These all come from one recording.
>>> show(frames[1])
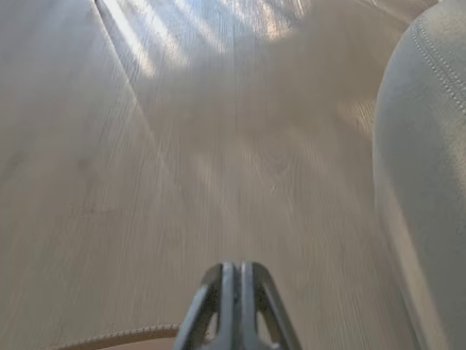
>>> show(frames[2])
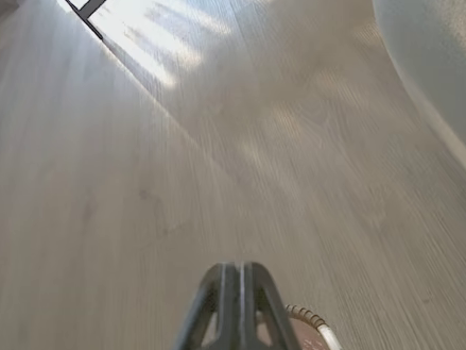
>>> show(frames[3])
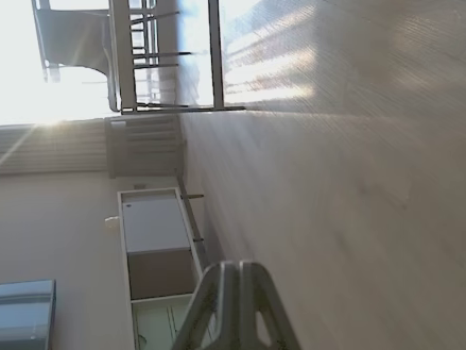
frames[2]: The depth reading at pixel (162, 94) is 129.4 centimeters.
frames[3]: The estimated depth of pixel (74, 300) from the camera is 299.9 centimeters.
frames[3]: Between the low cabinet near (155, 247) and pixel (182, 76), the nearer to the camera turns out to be the low cabinet near (155, 247).
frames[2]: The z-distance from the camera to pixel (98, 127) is 141.1 centimeters.
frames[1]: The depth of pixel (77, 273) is 78.9 centimeters.
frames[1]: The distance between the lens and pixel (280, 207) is 81.1 centimeters.
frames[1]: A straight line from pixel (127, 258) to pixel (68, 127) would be 47.5 centimeters long.
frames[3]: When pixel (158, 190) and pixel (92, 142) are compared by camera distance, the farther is pixel (92, 142).
